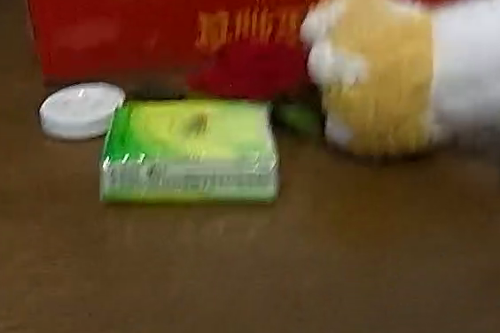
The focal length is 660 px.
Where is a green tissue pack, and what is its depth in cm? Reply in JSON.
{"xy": [190, 151], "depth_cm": 24.9}
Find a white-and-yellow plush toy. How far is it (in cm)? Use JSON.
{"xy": [433, 66], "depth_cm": 23.4}
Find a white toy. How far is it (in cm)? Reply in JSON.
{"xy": [495, 58], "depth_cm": 22.5}
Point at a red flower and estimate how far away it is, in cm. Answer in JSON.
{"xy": [247, 71], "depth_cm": 31.8}
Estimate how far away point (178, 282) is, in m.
0.22
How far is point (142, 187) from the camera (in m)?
0.25
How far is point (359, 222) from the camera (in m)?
0.24
